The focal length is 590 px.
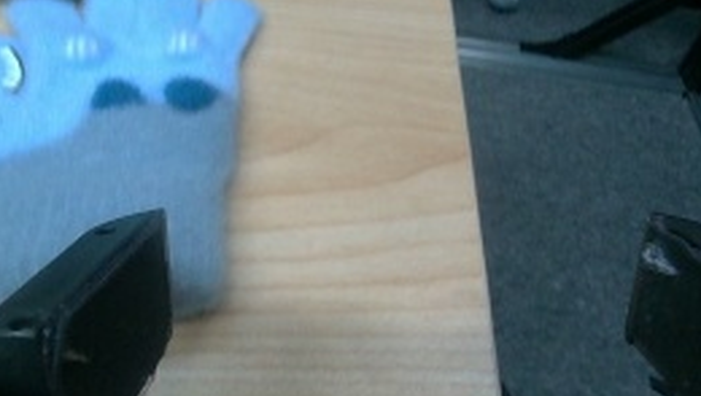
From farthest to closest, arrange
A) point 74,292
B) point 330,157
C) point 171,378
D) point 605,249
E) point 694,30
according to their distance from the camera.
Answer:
point 694,30 > point 605,249 > point 330,157 > point 171,378 > point 74,292

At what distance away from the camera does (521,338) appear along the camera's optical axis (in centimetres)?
100.7

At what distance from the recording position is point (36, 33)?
6.43 inches

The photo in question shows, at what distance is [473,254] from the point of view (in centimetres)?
14.1

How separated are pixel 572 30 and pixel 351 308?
69.93 inches

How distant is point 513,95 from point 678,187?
1.385 feet

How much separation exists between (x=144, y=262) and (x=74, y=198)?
0.05 meters

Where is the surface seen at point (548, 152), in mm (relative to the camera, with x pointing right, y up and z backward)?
(444, 102, -1324)

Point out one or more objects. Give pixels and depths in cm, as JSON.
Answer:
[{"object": "blue glove", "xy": [95, 149], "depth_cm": 13.4}]

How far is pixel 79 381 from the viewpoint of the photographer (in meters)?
0.07

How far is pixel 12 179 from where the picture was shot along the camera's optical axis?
0.419ft

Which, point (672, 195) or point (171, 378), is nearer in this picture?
point (171, 378)

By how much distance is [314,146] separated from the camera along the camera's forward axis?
159 millimetres

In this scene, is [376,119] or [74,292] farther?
[376,119]

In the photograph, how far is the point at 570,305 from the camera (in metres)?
1.06

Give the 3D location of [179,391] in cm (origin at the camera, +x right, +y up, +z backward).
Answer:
(-3.4, -3.8, -11.3)

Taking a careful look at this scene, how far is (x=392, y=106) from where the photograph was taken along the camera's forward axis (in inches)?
6.81

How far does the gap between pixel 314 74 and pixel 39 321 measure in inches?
5.09
